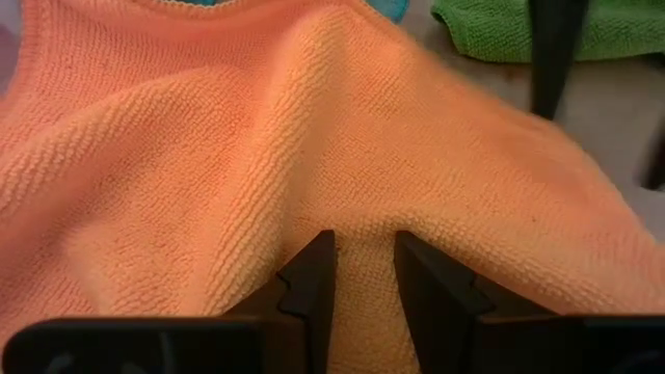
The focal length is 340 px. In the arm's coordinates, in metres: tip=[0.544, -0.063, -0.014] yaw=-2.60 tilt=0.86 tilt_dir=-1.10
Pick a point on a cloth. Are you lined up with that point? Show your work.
Cloth: pixel (488, 22)
Going straight down, the gripper lands at: (366, 248)
Gap right in the image: about 0.053 m
Gap up in the image: about 0.092 m
Image right, in the arm's axes = (cos(yaw), sin(yaw)) = (cos(-2.60), sin(-2.60)) = (-0.857, -0.516)
Image up, in the arm's axes = (-sin(yaw), cos(yaw)) = (0.516, -0.857)
Move = gap right * image right + gap up * image up = 0.053 * (-0.857, -0.516) + 0.092 * (0.516, -0.857) = (0.002, -0.106) m
Target = tip + move = (0.544, -0.063) + (0.002, -0.106) = (0.546, -0.169) m
Distance to move = sqrt(0.002^2 + (-0.106)^2) = 0.106 m
Lined up (within 0.02 m)? 0.106 >= 0.02, so no
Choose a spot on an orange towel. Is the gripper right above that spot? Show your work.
Orange towel: pixel (234, 126)
Going straight down, the gripper lands at: (366, 248)
Gap right in the image: about -0.046 m
Gap up in the image: about 0.040 m
Image right, in the arm's axes = (cos(yaw), sin(yaw)) = (cos(-2.60), sin(-2.60)) = (-0.857, -0.516)
Image up, in the arm's axes = (-sin(yaw), cos(yaw)) = (0.516, -0.857)
Move = gap right * image right + gap up * image up = -0.046 * (-0.857, -0.516) + 0.040 * (0.516, -0.857) = (0.060, -0.011) m
Target = tip + move = (0.544, -0.063) + (0.060, -0.011) = (0.604, -0.074) m
Distance to move = sqrt(0.060^2 + (-0.011)^2) = 0.061 m
Lined up (within 0.02 m)? 0.061 >= 0.02, so no
